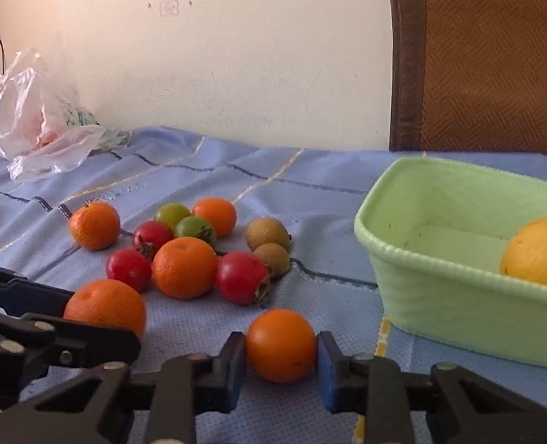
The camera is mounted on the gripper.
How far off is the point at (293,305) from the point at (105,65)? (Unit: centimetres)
57.0 centimetres
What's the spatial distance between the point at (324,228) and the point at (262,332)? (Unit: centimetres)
15.3 centimetres
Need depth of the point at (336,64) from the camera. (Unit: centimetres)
43.0 centimetres
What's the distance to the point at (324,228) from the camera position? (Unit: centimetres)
27.9 centimetres
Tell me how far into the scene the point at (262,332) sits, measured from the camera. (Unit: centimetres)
13.6 centimetres
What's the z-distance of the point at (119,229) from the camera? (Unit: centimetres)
27.2 centimetres
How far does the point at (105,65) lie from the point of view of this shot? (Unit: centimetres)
56.9 centimetres
